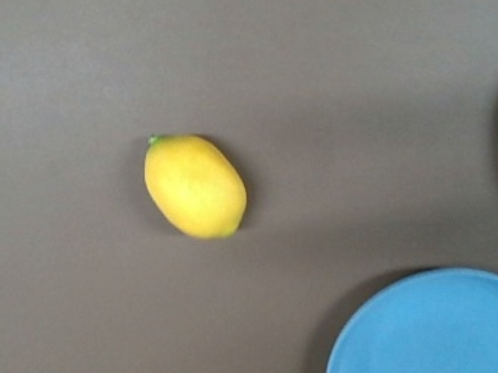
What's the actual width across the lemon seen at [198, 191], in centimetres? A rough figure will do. 7 cm
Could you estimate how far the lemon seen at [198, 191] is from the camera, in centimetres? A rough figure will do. 42 cm
